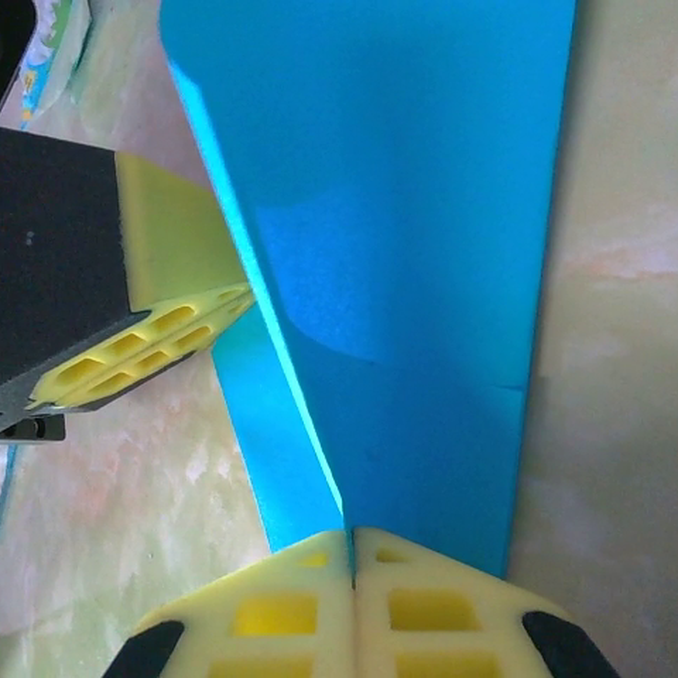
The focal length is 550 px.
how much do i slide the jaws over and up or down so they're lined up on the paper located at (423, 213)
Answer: right 0.4 inches / up 2.1 inches
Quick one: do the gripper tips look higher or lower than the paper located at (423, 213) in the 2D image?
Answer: lower
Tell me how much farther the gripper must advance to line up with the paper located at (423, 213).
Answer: 0.7 inches
